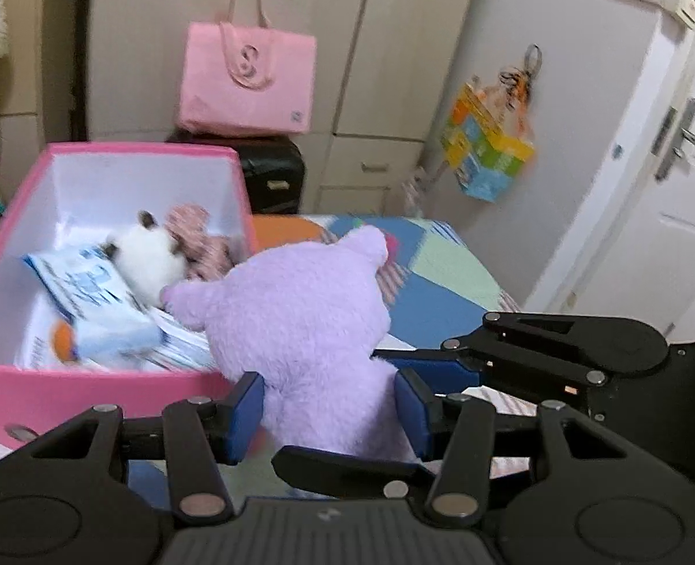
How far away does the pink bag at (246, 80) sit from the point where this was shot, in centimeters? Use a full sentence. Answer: In camera coordinates, the pink bag at (246, 80) has a depth of 92.2 cm.
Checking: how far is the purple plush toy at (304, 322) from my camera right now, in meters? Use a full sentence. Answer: The distance from the camera to the purple plush toy at (304, 322) is 0.161 m.
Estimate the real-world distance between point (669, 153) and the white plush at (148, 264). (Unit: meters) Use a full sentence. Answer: Going straight from point (669, 153) to the white plush at (148, 264) covers 1.051 m.
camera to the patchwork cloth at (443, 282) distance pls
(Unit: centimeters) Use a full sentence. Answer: From the viewpoint of this photo, the patchwork cloth at (443, 282) is 53.8 cm away.
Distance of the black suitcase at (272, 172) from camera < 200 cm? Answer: yes
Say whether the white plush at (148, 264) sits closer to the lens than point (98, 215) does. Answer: yes
